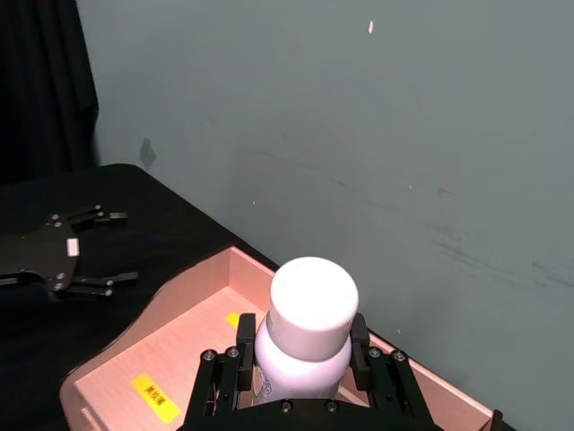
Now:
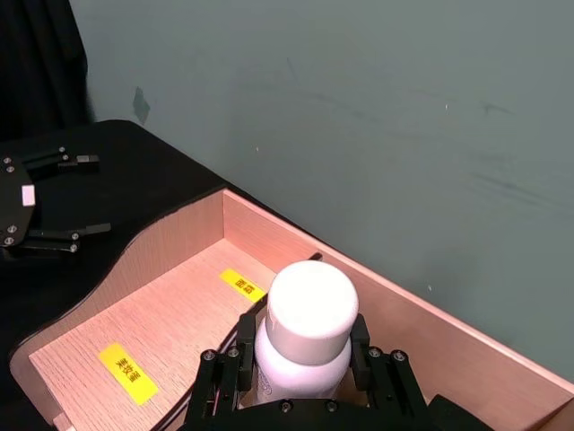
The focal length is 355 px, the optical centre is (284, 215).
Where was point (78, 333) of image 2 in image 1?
[113, 365]
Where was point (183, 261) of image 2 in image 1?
[195, 305]
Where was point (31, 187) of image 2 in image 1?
[75, 240]
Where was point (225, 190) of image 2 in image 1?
[232, 248]
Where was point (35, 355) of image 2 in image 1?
[79, 382]
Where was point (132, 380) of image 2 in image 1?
[159, 403]
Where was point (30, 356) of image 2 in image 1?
[75, 383]
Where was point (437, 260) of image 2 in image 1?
[404, 308]
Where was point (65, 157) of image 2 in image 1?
[100, 214]
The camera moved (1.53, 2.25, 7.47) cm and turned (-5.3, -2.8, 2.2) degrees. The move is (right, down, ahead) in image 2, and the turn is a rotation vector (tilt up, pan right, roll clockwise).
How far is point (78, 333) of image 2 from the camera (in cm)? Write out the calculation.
In image 1: (113, 365)
Lens distortion: small
Without the rotation = (113, 365) rotated by (5.3, 2.8, -2.2) degrees = (144, 331)
Shift in x = 144 − 78 = 66 px
Pixels from centre = 144 − 284 = -140 px
Depth = (focal length × move right − pixels from centre × move ahead) / shift = (355 × 1.53 − (-140) × 7.47) / 66 = (543.15 − (-1045.8)) / 66 = 1588.95 / 66 = 24.1 cm
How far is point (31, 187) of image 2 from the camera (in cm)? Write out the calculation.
In image 1: (75, 240)
Lens distortion: small
Without the rotation = (75, 240) rotated by (5.3, 2.8, -2.2) degrees = (99, 214)
Shift in x = 99 − 31 = 68 px
Pixels from centre = 99 − 284 = -185 px
Depth = (focal length × move right − pixels from centre × move ahead) / shift = (355 × 1.53 − (-185) × 7.47) / 68 = (543.15 − (-1381.95)) / 68 = 1925.1 / 68 = 28.3 cm
